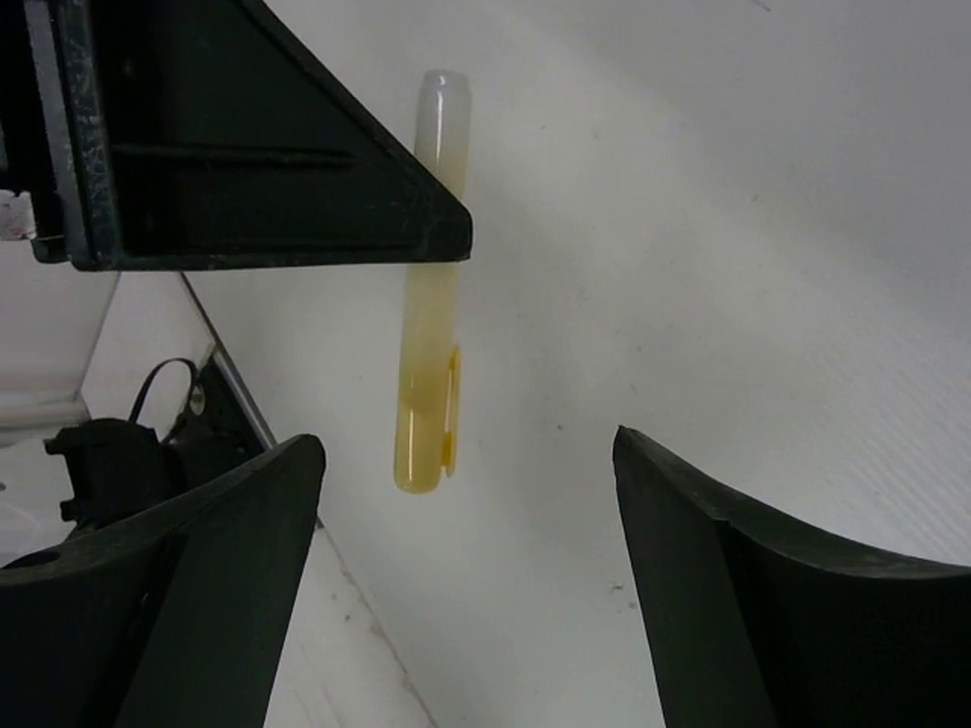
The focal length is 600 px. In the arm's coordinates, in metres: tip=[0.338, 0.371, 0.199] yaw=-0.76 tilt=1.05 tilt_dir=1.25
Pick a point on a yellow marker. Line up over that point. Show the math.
Yellow marker: pixel (427, 440)
Where the gripper would land: (689, 414)
Offset right in the image ≈ -0.027 m
Offset up in the image ≈ -0.001 m
Image right, in the arm's axes = (cos(yaw), sin(yaw)) = (cos(-0.76), sin(-0.76)) = (0.725, -0.689)
Image up, in the arm's axes = (-sin(yaw), cos(yaw)) = (0.689, 0.725)
Move = offset right * image right + offset up * image up = -0.027 * (0.725, -0.689) + (-0.001) * (0.689, 0.725) = (-0.020, 0.018) m
Target = tip + move = (0.338, 0.371) + (-0.020, 0.018) = (0.318, 0.389) m
Length of the move = sqrt((-0.020)^2 + 0.018^2) = 0.027 m
Lined up to begin with (within 0.02 m)? 0.027 >= 0.02, so no
